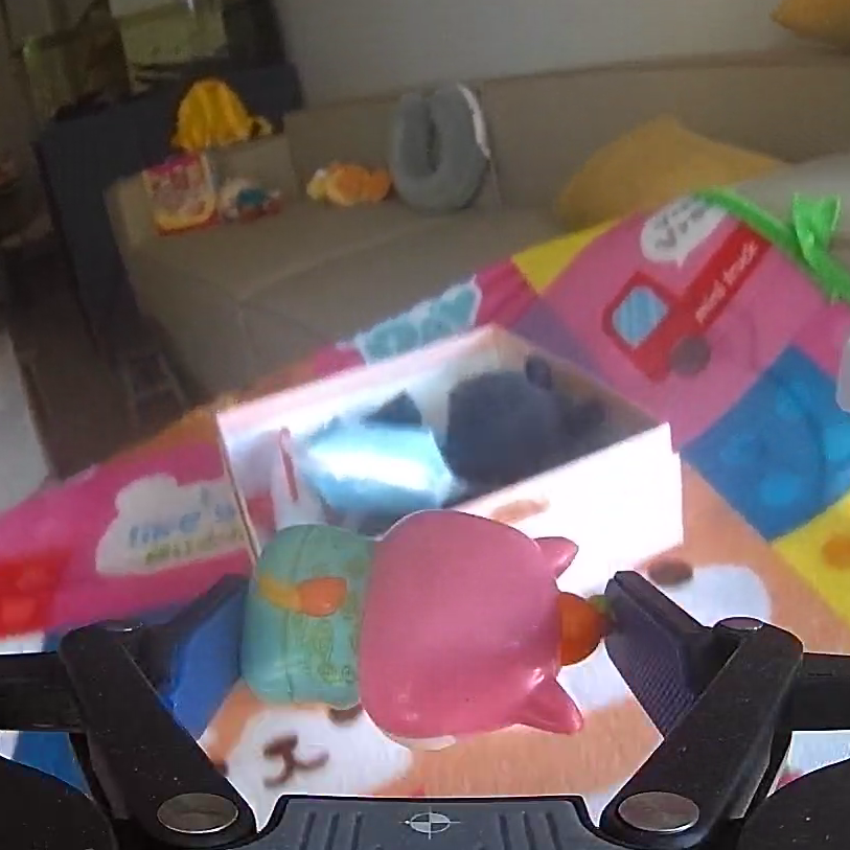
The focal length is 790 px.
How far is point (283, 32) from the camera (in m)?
2.801
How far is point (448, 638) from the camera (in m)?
0.124
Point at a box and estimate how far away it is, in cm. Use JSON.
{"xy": [613, 501], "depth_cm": 35.3}
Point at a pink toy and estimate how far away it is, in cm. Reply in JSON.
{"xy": [462, 623], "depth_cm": 12.6}
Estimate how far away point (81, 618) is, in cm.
41.6
